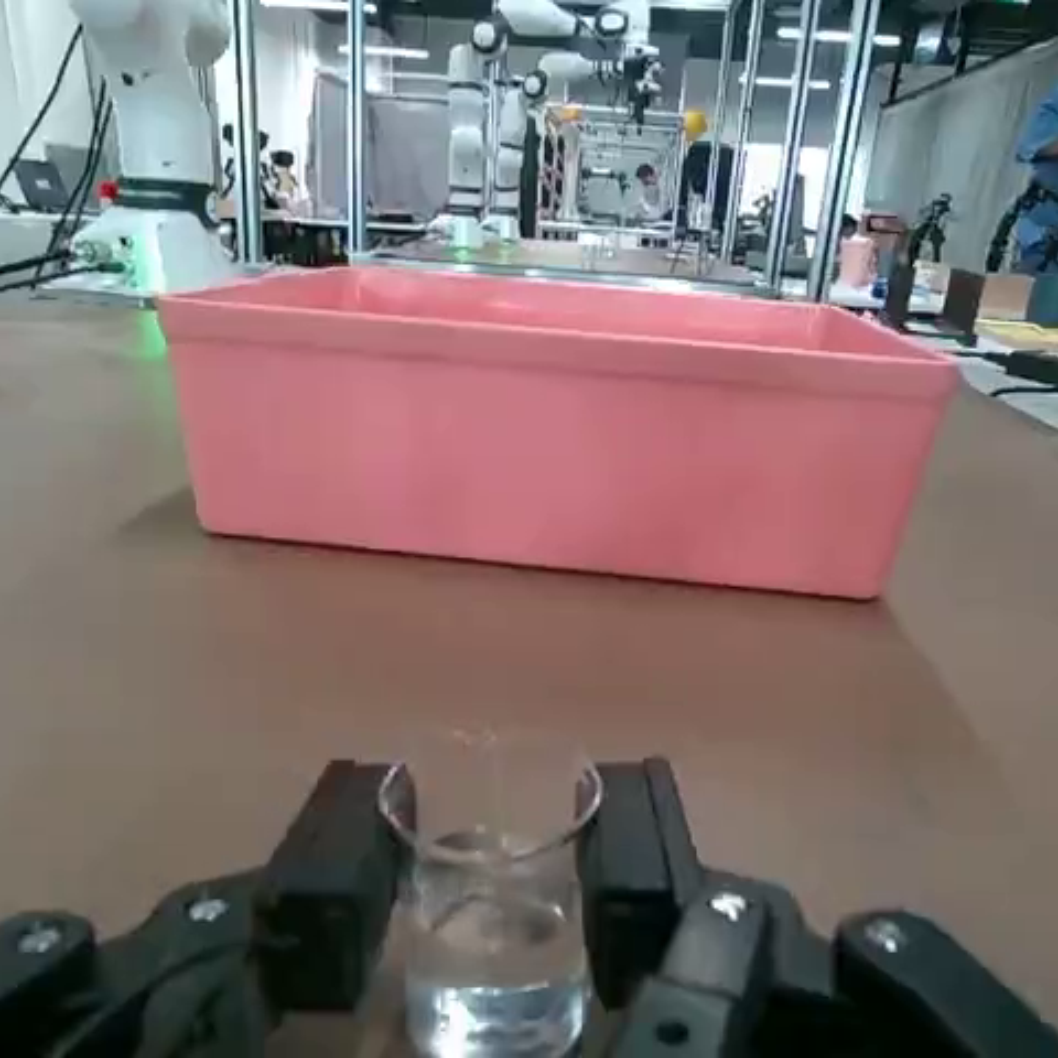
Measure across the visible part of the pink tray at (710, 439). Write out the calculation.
Physical span ≈ 29.9 cm
Opposite edges: (176, 385), (924, 460)
Span in pixels = √((924 − 176)² + (460 − 385)²) = 752 px
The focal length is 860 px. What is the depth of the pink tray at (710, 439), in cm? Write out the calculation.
Distance = focal length × physical span ÷ span in pixels = 860 × 29.9 ÷ 752 = 34.2 cm
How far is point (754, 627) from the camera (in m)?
0.329
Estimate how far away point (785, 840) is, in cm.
21.4
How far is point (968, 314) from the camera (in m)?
1.415
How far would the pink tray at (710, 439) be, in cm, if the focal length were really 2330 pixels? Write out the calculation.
Distance = focal length × physical span ÷ span in pixels = 2330 × 29.9 ÷ 752 = 92.6 cm
